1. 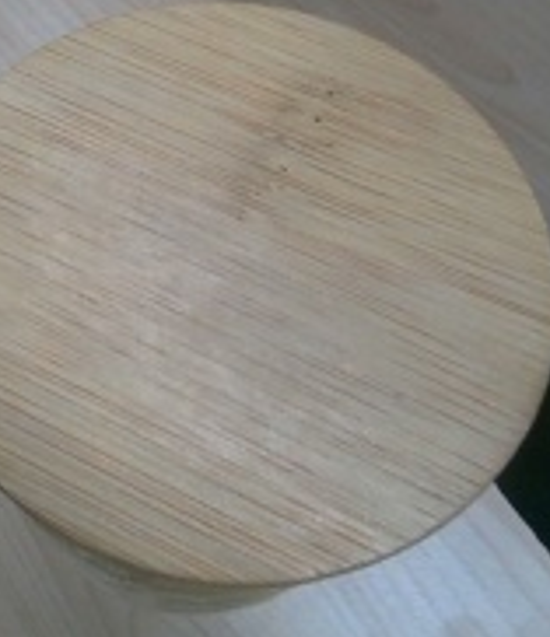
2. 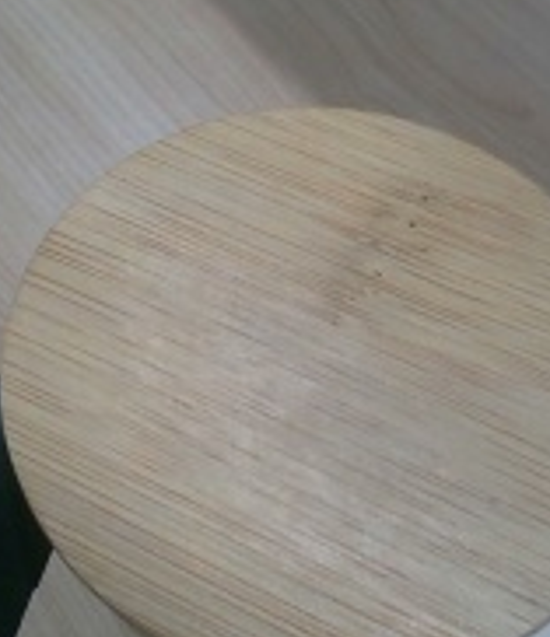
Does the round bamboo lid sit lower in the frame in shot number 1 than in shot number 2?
No
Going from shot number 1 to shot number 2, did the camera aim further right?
No
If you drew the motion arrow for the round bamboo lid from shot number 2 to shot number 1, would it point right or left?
Left
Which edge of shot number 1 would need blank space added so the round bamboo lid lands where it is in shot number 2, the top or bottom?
Top
